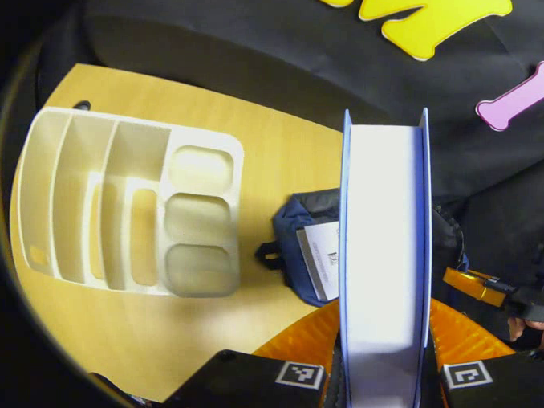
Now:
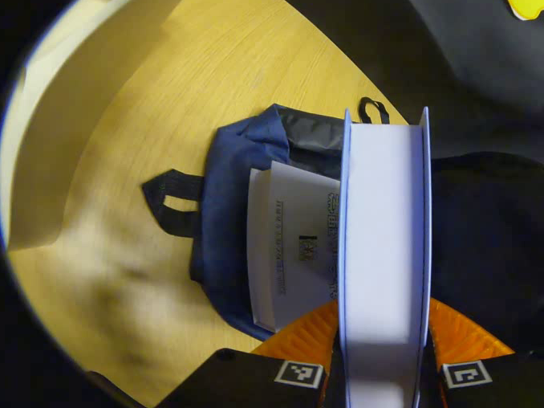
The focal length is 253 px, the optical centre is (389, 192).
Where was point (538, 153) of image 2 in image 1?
[489, 143]
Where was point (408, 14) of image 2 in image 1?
[342, 94]
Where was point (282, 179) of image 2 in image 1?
[312, 231]
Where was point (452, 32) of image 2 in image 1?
[378, 93]
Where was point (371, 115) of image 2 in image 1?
hidden
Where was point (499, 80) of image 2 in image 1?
[429, 109]
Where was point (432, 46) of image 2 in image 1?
[370, 106]
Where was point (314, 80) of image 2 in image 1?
[307, 158]
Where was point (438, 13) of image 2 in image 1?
[362, 85]
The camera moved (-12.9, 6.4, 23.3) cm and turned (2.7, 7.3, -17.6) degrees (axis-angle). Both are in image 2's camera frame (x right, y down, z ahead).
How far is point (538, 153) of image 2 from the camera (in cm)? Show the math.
Match in image 1: (489, 143)
Lens distortion: too large to triangulate
Depth by eye ~ 64.1 cm
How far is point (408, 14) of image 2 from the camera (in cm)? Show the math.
Match in image 1: (342, 94)
Lens distortion: too large to triangulate
Depth by eye ~ 31.8 cm
